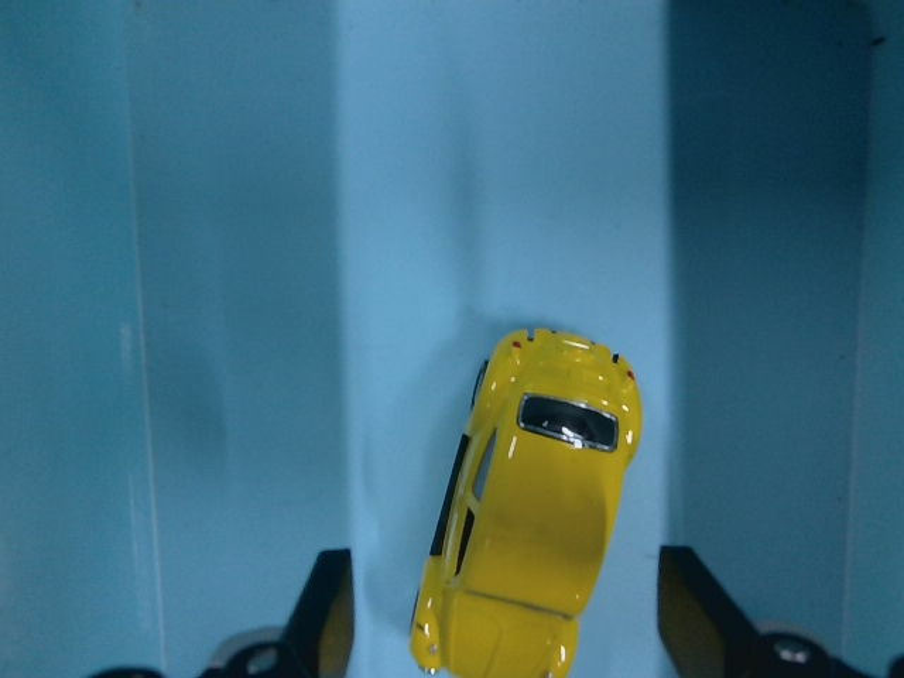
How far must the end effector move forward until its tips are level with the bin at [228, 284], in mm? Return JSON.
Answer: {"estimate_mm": 38}
